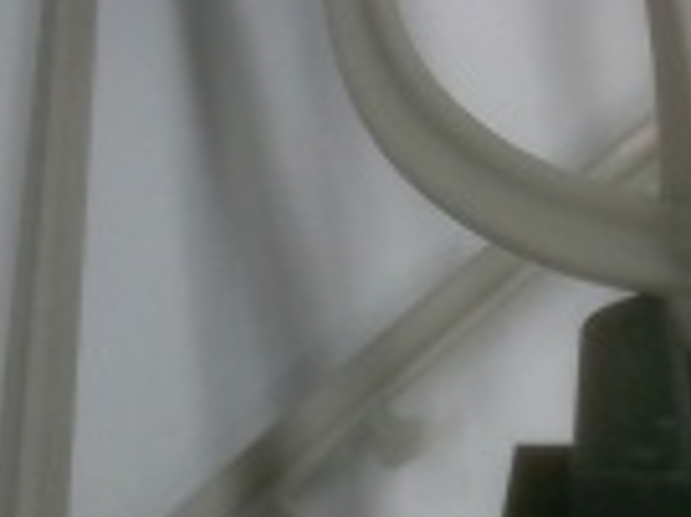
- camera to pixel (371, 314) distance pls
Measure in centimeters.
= 21.4
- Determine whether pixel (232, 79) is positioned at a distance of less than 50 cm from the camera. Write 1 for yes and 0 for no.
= 1
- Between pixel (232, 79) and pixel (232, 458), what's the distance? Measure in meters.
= 0.075
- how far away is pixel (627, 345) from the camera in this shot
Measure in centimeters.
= 8.9
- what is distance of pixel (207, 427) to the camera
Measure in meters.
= 0.208
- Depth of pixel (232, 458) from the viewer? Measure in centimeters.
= 20.5
